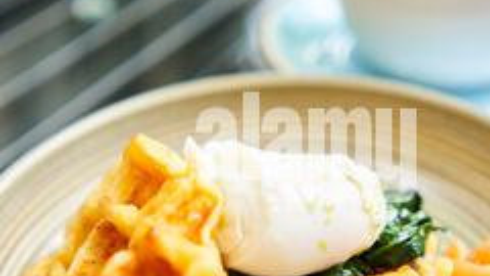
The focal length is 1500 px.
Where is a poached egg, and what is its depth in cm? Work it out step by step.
Pixel: (288, 207)
Edges: (188, 160), (380, 230)
Span in the image = √((380 - 188)² + (230 - 160)²) = 204 px
Actual span ≈ 6.9 cm
Distance from the camera = focal length · actual span / span in the image = 1500 · 6.9 / 204 = 50.7 cm
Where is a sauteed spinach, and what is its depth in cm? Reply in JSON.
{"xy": [358, 266], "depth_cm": 52.4}
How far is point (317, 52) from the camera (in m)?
0.697
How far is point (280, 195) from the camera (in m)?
0.503
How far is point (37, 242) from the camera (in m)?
0.540
